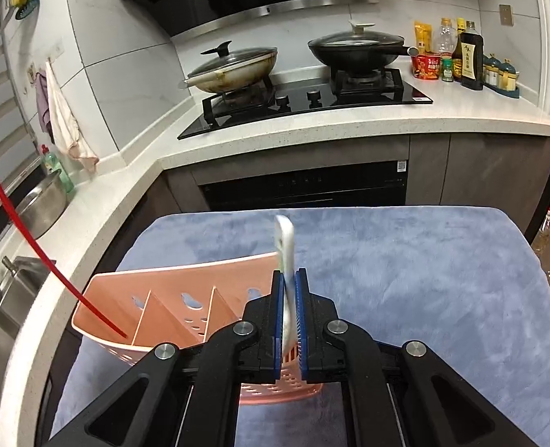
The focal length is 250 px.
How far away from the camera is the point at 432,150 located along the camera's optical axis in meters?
0.538

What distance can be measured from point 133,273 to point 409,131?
59.8cm

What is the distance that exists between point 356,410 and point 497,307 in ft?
0.902

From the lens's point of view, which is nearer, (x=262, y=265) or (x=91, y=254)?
(x=262, y=265)

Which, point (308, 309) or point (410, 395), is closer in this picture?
point (410, 395)

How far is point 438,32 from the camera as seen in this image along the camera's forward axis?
67.6cm

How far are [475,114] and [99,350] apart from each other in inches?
37.05

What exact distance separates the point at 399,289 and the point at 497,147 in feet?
1.987

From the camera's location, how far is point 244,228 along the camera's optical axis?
0.415 meters

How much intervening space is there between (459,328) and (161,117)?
1043 millimetres

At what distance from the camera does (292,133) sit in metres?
0.559

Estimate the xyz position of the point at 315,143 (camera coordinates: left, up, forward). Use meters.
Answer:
(-0.095, 0.192, 0.579)

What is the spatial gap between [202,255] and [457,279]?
361 millimetres

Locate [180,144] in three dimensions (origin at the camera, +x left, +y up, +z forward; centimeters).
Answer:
(27.9, 22.8, 67.9)

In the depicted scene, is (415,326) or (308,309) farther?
(415,326)

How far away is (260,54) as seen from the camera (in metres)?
0.665

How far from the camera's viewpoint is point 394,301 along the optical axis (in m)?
0.245

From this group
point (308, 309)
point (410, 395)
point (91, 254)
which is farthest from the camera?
point (91, 254)

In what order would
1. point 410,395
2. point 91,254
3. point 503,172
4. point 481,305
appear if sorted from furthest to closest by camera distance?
point 503,172, point 91,254, point 481,305, point 410,395

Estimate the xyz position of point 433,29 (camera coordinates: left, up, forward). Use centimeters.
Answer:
(-66.9, 83.1, 67.7)

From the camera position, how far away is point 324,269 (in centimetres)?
30.7

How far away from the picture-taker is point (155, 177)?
63.5 centimetres

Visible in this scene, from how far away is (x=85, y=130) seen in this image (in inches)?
23.66
